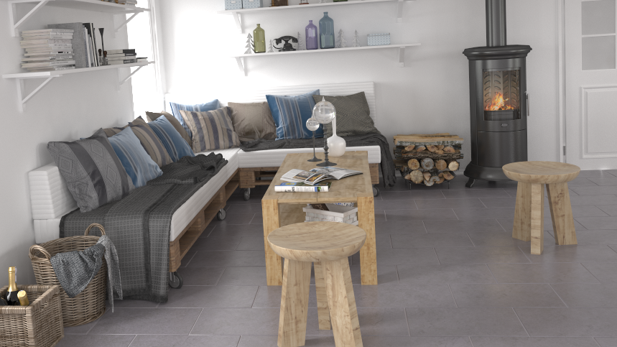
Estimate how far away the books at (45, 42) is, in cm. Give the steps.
Opposite edges: (20, 43), (71, 41)
True size ≈ 29.6 cm
Apparent size = √((71 − 20)² + (43 − 41)²) = 51 px
Focal length ≈ 640 px
Distance = focal length × true size / apparent size = 640 × 29.6 / 51 = 371.5 cm
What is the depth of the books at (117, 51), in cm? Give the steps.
Opposite edges: (103, 53), (135, 51)
True size ≈ 23.4 cm
Apparent size = √((135 − 103)² + (53 − 51)²) = 32 px
Distance = focal length × true size / apparent size = 640 × 23.4 / 32 = 468.0 cm
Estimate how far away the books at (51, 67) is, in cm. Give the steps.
Opposite edges: (21, 66), (75, 66)
True size ≈ 31.4 cm
Apparent size = 75 − 21 = 54 px
Distance = focal length × true size / apparent size = 640 × 31.4 / 54 = 372.1 cm
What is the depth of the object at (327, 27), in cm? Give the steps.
Opposite edges: (325, 11), (327, 48)
True size ≈ 33.9 cm
Apparent size = √((327 − 325)² + (48 − 11)²) = 37 px
Distance = focal length × true size / apparent size = 640 × 33.9 / 37 = 586.4 cm
